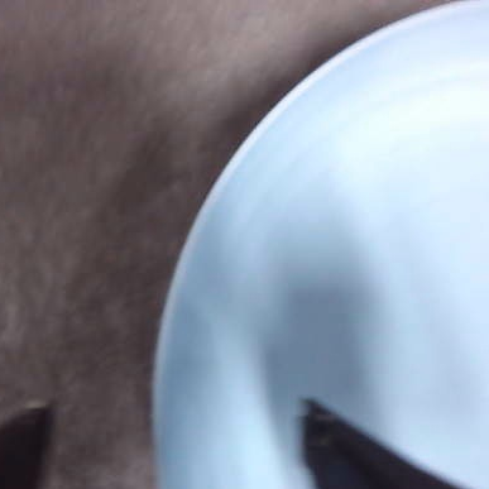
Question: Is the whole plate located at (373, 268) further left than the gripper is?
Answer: no

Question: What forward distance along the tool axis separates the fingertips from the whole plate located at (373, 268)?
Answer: approx. 1.6 inches

